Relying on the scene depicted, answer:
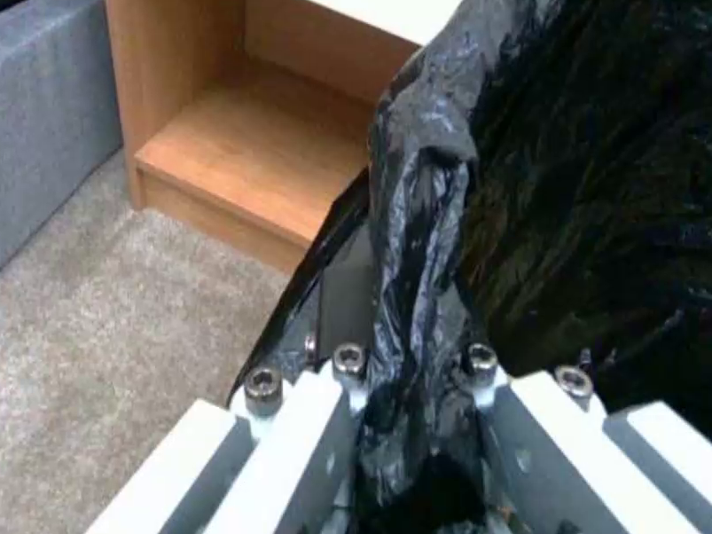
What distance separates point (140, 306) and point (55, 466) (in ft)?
0.505

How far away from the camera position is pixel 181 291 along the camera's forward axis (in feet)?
1.718

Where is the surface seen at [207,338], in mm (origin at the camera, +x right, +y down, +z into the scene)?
(-172, 61, 495)

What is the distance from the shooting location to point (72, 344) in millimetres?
455

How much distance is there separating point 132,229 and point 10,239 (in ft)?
0.428

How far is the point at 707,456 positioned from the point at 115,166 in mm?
693

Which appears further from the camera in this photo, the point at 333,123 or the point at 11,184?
the point at 333,123

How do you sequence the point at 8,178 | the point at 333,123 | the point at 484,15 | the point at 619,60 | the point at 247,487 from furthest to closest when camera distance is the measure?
1. the point at 333,123
2. the point at 8,178
3. the point at 619,60
4. the point at 484,15
5. the point at 247,487

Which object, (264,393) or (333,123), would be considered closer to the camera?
(264,393)

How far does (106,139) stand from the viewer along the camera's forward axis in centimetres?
60.3

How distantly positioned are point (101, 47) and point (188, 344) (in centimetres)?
32.3

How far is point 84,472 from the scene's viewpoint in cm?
38.9

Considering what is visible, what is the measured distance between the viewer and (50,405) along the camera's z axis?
0.415 meters

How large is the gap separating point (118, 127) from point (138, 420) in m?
0.356

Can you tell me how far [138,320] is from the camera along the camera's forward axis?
1.605 ft

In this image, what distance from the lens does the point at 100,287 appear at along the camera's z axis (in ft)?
1.647

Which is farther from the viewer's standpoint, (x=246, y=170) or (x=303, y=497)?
(x=246, y=170)

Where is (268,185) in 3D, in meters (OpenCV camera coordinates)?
(-0.115, -0.080, 0.563)

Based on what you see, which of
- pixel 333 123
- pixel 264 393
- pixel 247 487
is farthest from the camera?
pixel 333 123

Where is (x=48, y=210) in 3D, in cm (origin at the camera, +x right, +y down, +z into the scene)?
(-38.5, -5.3, 52.6)

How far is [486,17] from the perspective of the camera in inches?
5.09

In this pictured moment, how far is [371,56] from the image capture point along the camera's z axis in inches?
27.93

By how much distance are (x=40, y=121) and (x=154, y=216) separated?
153 millimetres
